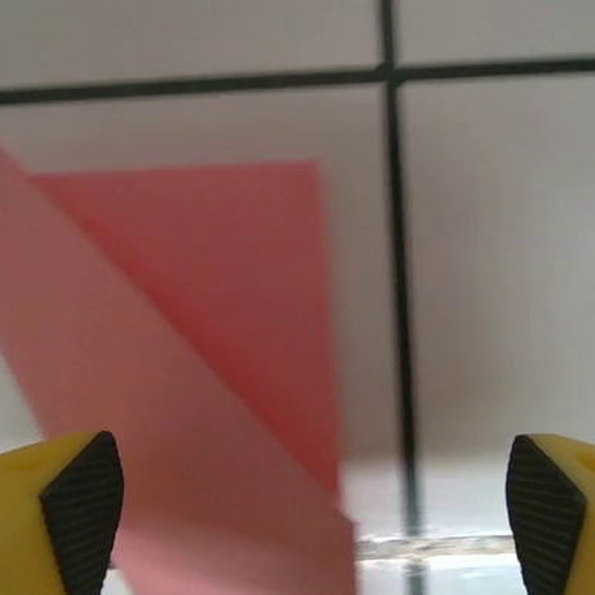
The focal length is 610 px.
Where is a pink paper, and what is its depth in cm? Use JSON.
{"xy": [221, 243], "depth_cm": 12.9}
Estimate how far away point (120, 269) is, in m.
0.129
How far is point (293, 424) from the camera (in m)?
0.128
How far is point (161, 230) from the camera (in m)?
0.129
